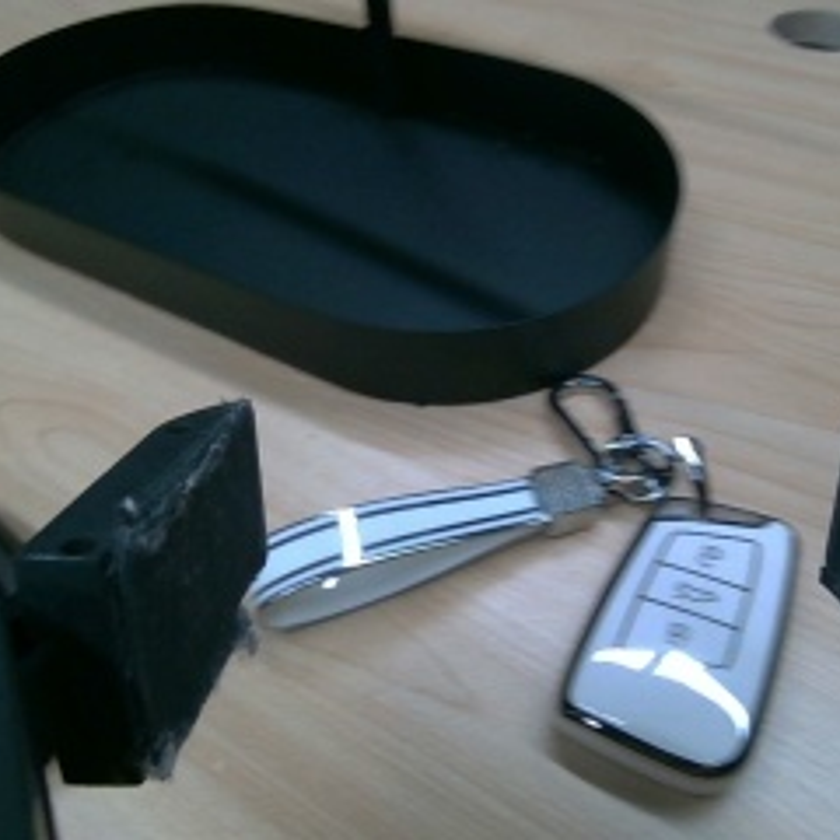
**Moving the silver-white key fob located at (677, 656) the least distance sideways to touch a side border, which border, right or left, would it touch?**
right

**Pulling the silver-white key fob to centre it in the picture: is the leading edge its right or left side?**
left

